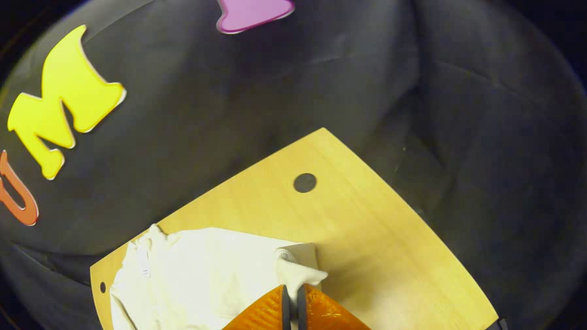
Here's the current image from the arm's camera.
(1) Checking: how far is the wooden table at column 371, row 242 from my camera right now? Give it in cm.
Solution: 34.5
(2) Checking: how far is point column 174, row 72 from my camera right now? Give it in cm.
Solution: 33.2
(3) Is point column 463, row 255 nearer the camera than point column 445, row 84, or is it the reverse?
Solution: point column 445, row 84
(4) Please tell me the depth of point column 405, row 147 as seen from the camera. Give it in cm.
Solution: 80.1
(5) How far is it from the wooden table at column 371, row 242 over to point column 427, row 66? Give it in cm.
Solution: 57.1
